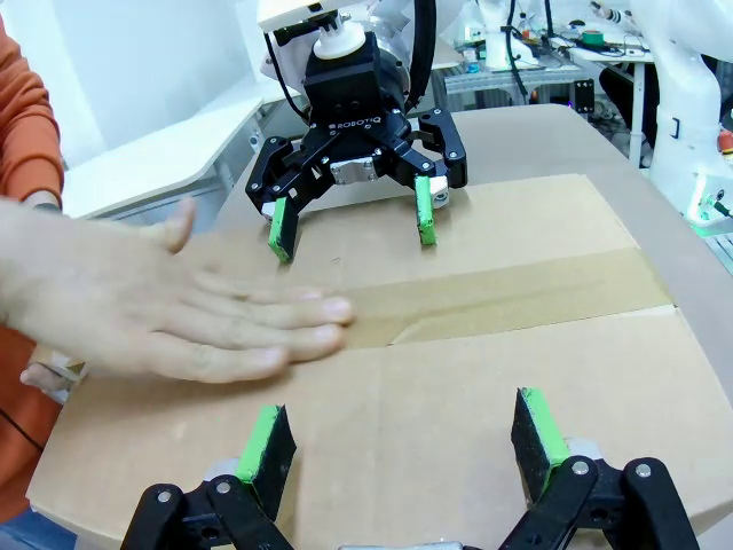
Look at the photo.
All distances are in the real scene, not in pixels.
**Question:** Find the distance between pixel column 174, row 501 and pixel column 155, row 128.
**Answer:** 187.2 cm

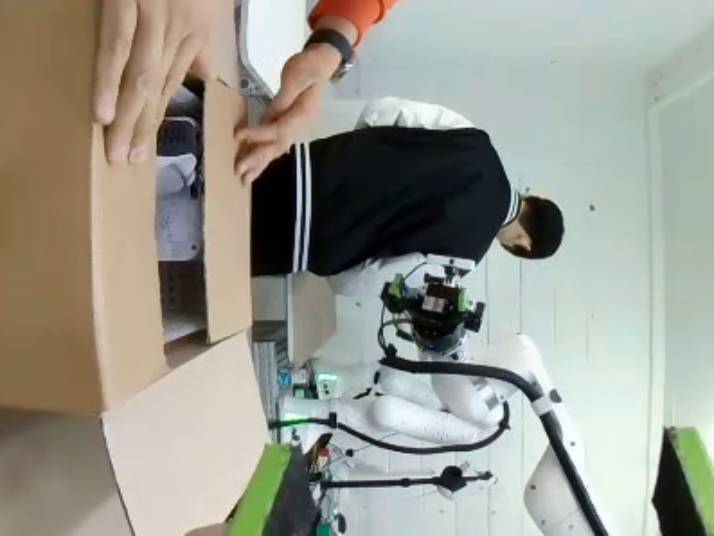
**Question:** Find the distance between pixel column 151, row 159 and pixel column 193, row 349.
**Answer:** 19.7 cm

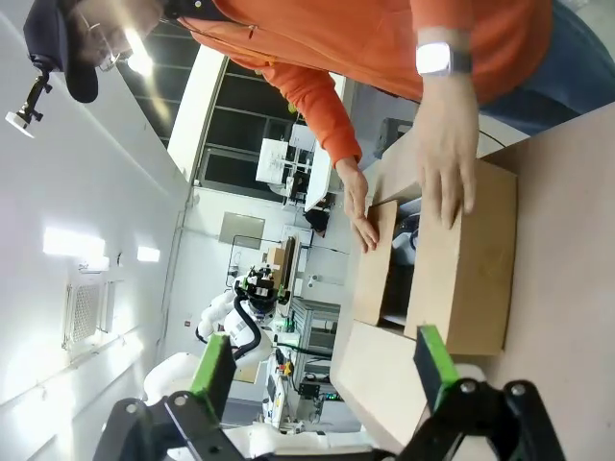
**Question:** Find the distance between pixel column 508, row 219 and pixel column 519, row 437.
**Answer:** 40.5 cm

